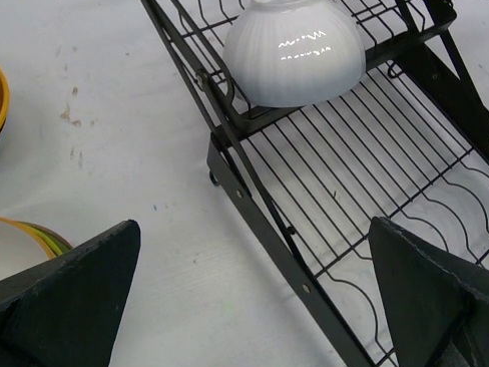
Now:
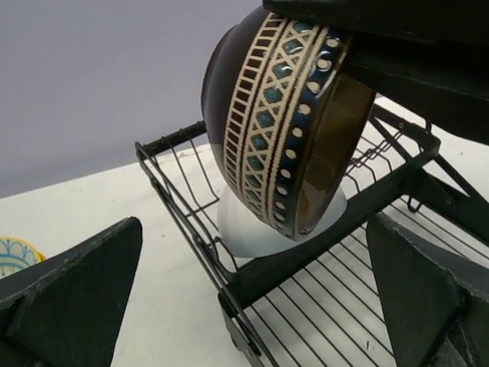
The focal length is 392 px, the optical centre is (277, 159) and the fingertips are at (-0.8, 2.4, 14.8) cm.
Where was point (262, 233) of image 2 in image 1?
[286, 83]
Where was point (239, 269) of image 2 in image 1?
[253, 117]
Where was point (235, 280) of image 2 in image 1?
[244, 125]
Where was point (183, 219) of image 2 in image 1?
[179, 40]
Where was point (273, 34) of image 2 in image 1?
out of view
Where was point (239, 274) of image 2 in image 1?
[252, 121]
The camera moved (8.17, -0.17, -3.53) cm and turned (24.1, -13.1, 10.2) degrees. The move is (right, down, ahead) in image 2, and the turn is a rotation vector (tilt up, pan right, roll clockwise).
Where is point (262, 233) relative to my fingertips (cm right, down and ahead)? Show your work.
Same point in image 1: (286, 83)
Lens distortion: small
Without the rotation = (286, 83) rotated by (-24.1, 13.1, -10.2) degrees = (380, 242)
Parallax in x = 380 − 262 = 118 px
Pixels from centre = 380 − 277 = 103 px
Depth = (focal length × move right − pixels from centre × move ahead) ÷ parallax = (392 × 8.17 − 103 × (-3.53)) ÷ 118 = (3202.64 − (-363.59)) ÷ 118 = 3566.23 ÷ 118 = 30.2 cm
Right of the camera = (x − centre x) × depth ÷ focal length = (262 − 277) × 30.2 ÷ 392 = -1.2 cm
Down from the camera = (y − centre y) × depth ÷ focal length = (233 − 159) × 30.2 ÷ 392 = 5.7 cm
Offset = (right, down, depth) − fingertips = (-1.2, 5.7, 30.2) − (-0.8, 2.4, 14.8) = (-0.4, 3.3, 15.4) cm
If I closed now, would that point be between the fingertips? no
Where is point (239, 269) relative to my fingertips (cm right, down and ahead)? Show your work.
Same point in image 1: (253, 117)
Lens distortion: small
Without the rotation = (253, 117) rotated by (-24.1, 13.1, -10.2) degrees = (353, 283)
Parallax in x = 353 − 239 = 114 px
Pixels from centre = 353 − 277 = 76 px
Depth = (focal length × move right − pixels from centre × move ahead) ÷ parallax = (392 × 8.17 − 76 × (-3.53)) ÷ 114 = (3202.64 − (-268.28)) ÷ 114 = 3470.92 ÷ 114 = 30.4 cm
Right of the camera = (x − centre x) × depth ÷ focal length = (239 − 277) × 30.4 ÷ 392 = -2.9 cm
Down from the camera = (y − centre y) × depth ÷ focal length = (269 − 159) × 30.4 ÷ 392 = 8.5 cm
Offset = (right, down, depth) − fingertips = (-2.9, 8.5, 30.4) − (-0.8, 2.4, 14.8) = (-2.1, 6.1, 15.6) cm
If I closed now, would that point be between the fingertips? no
